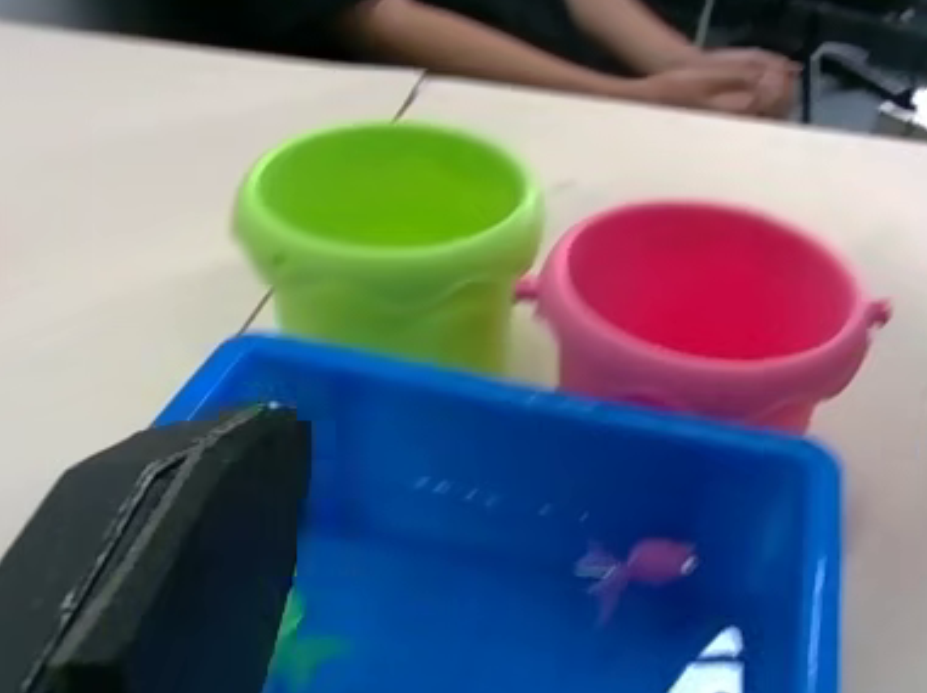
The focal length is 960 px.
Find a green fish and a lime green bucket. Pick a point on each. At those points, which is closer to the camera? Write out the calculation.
Green fish: pixel (298, 655), depth ~ 30.2 cm
Lime green bucket: pixel (409, 258), depth ~ 33.7 cm
Depths: 30.2 < 33.7
Closer: green fish
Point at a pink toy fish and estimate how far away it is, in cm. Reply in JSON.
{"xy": [660, 562], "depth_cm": 32.5}
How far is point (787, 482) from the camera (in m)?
0.302
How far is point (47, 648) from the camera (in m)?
0.056
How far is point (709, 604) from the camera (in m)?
0.321
